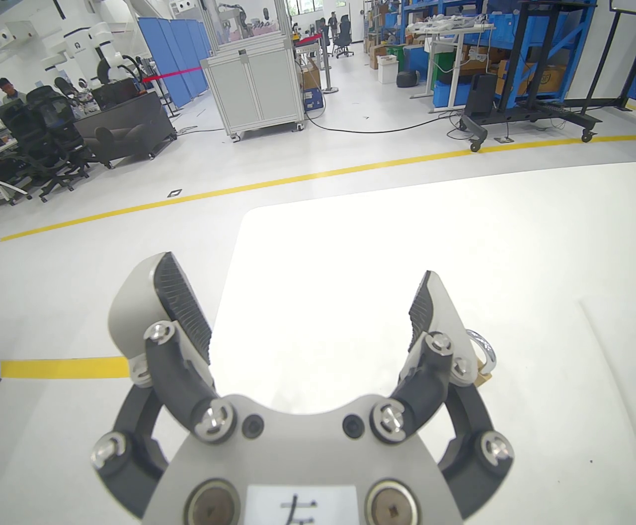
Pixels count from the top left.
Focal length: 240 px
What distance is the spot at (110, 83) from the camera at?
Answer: approximately 2.66 m
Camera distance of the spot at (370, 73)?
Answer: approximately 4.15 m
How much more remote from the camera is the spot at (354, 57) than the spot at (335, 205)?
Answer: approximately 5.24 m
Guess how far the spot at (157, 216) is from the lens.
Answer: approximately 1.94 m
